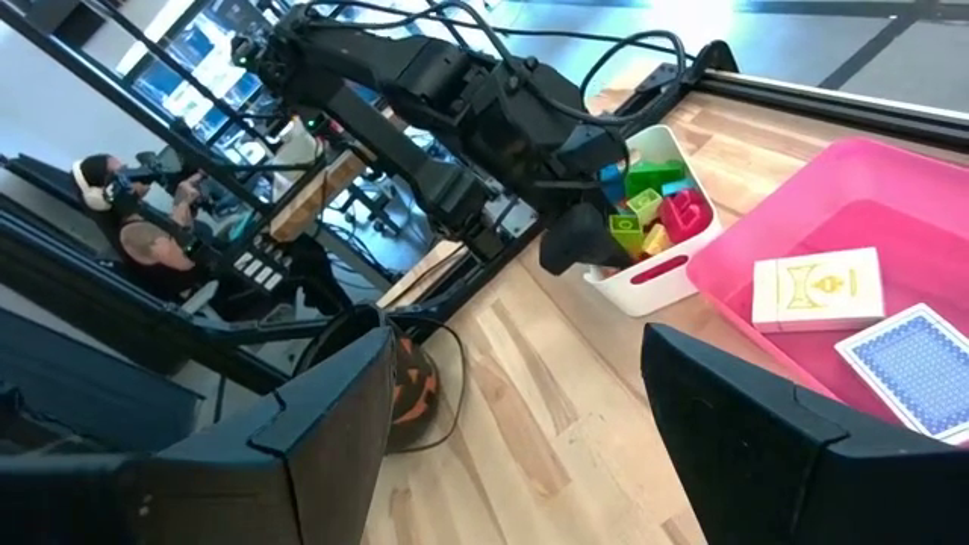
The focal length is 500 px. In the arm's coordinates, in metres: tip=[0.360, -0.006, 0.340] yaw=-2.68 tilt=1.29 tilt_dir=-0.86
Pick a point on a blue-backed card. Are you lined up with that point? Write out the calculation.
Blue-backed card: pixel (906, 355)
Spot straight below the gripper: below the picture
Gap right in the picture ~ 0.099 m
Gap up in the picture ~ 0.149 m
Picture right, in the arm's axes = (cos(yaw), sin(yaw)) = (cos(-2.68), sin(-2.68)) = (-0.895, -0.445)
Picture up, in the arm's axes = (-sin(yaw), cos(yaw)) = (0.445, -0.895)
Move = gap right * picture right + gap up * picture up = 0.099 * (-0.895, -0.445) + 0.149 * (0.445, -0.895) = (-0.022, -0.177) m
Goal = tip + move = (0.360, -0.006) + (-0.022, -0.177) = (0.338, -0.183) m
Length of the move = sqrt((-0.022)**2 + (-0.177)**2) = 0.178 m
Lined up (within 0.02 m)? 0.178 >= 0.02, so no
